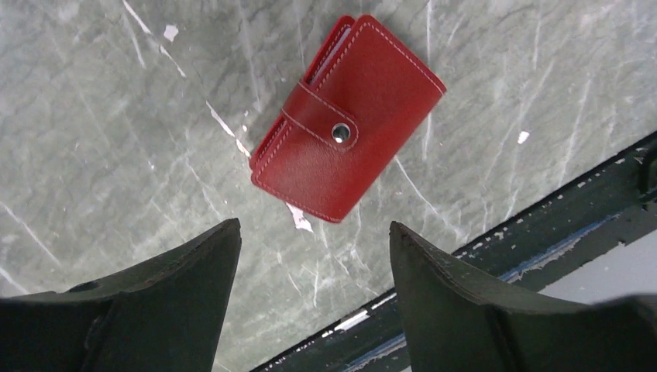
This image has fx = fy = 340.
depth from camera for the red cover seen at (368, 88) 170 millimetres
In order to align with the red cover, should the arm translate left or right? right
